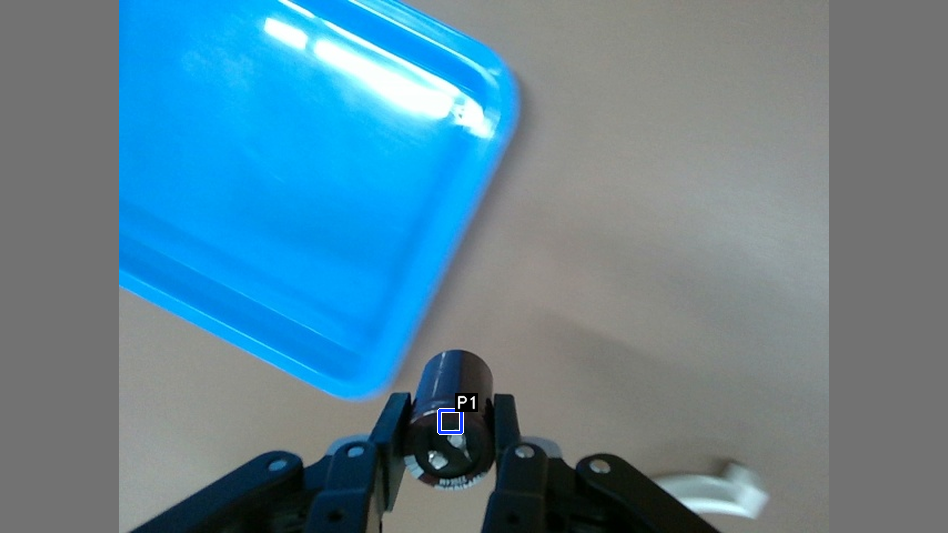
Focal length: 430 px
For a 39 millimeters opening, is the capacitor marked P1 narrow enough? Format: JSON {"estimate": true}
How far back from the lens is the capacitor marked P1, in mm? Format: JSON {"estimate_mm": 134}
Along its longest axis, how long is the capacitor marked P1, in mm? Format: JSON {"estimate_mm": 52}
